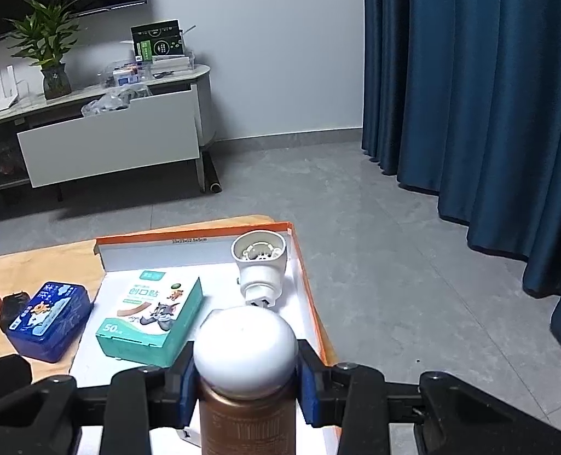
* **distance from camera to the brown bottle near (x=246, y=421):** 0.3 feet
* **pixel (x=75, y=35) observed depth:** 4.3 feet
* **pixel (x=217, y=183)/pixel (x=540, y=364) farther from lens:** pixel (x=217, y=183)
